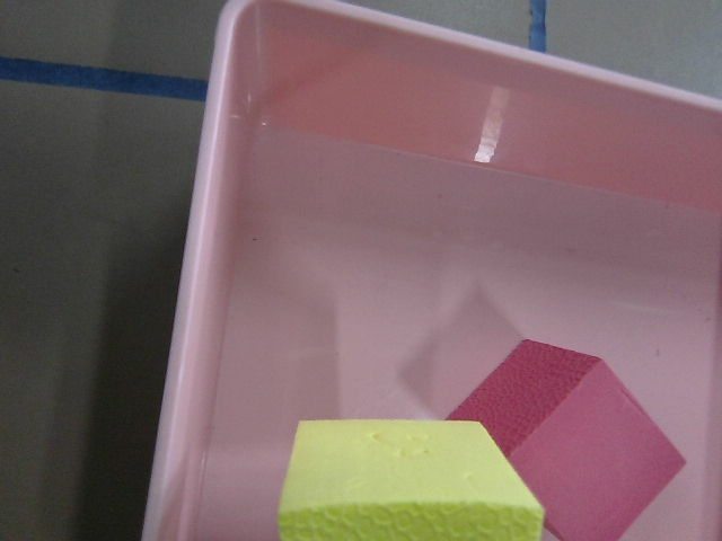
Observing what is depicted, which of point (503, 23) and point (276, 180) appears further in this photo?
point (503, 23)

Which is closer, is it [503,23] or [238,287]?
[238,287]

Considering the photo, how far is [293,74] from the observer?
0.194 meters

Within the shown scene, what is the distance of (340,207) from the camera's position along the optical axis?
253mm

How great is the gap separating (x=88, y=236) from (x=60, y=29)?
0.090 metres

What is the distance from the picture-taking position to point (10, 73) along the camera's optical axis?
0.727 ft

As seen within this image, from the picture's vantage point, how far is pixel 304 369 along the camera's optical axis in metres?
0.248

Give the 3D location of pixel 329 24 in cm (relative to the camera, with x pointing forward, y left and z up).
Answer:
(16.0, 1.0, 7.6)

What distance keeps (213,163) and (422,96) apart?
0.093 m

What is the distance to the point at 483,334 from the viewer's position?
0.268m

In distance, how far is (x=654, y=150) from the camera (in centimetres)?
22.7

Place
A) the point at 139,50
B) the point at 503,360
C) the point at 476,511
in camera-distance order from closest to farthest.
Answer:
the point at 476,511, the point at 139,50, the point at 503,360

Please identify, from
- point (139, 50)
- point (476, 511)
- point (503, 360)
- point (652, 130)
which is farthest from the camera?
point (503, 360)

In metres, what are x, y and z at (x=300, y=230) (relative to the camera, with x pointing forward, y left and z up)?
(0.249, 0.029, 0.021)

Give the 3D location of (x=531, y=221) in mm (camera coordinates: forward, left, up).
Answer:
(276, -89, 27)

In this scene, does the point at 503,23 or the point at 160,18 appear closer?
the point at 160,18

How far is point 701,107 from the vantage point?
18.5 cm

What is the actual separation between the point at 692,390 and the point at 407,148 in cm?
21.2

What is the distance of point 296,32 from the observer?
16.5 centimetres

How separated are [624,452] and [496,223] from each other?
120 millimetres

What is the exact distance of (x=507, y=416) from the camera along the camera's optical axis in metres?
0.225

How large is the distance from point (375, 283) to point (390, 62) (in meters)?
0.110

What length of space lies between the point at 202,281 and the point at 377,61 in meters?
0.095
